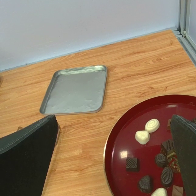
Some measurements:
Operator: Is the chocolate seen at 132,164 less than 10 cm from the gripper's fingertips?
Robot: no
